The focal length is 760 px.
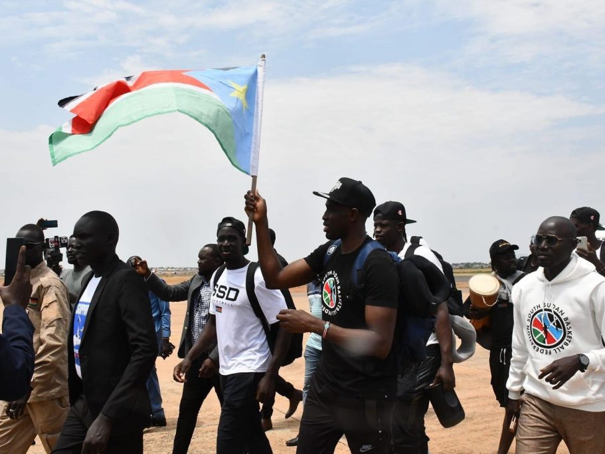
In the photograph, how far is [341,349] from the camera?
14.5 feet

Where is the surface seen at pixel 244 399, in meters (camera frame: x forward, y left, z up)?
(5.66, 0.43, -1.28)

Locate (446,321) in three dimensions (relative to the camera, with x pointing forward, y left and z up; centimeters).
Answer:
(582, -110, -72)

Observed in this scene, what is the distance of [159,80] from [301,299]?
29.6 metres

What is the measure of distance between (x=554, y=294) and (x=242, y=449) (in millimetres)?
2469

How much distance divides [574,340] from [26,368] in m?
3.25

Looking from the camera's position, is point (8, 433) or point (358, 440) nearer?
point (358, 440)

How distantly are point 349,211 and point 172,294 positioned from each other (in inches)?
139

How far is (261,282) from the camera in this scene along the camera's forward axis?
593 cm

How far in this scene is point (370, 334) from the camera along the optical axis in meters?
4.29

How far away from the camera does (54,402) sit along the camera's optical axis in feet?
18.6

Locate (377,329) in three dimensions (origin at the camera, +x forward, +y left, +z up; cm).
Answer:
(429, -42, -57)

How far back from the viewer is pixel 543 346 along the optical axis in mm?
4875

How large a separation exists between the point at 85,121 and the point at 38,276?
157cm

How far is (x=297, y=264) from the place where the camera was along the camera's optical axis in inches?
191

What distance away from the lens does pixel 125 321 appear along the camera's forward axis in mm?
4543

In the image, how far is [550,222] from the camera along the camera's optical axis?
5.08 meters

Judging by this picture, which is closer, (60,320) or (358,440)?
(358,440)

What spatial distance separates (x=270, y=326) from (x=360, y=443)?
5.35 ft

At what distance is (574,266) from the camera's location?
16.0 feet
